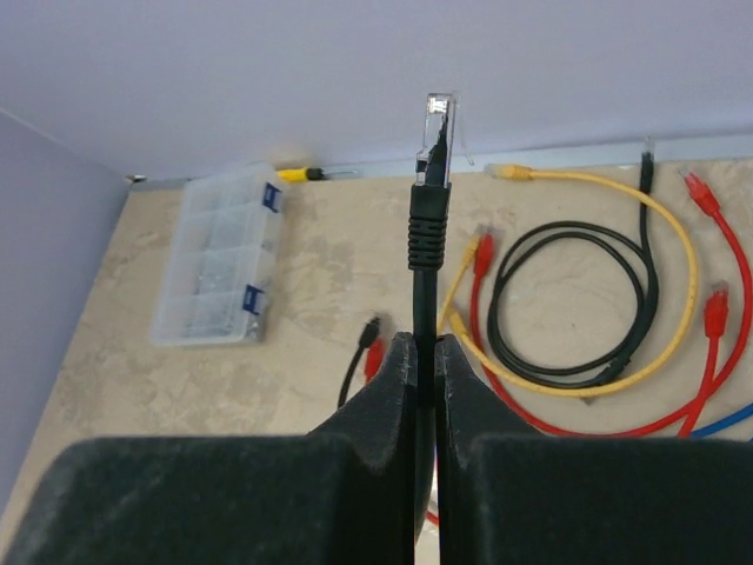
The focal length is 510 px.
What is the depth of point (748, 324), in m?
0.339
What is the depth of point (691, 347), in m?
0.356
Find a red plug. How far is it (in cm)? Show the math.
Location: (699, 188)
Opposite edges: (681, 168), (717, 213)
Size in pixels = √((717 − 681)² + (213 − 168)²) = 58 px
True size ≈ 4.5 cm
Depth = focal length × true size / size in pixels = 510 × 4.5 / 58 = 39.6 cm
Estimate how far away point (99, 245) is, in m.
0.765
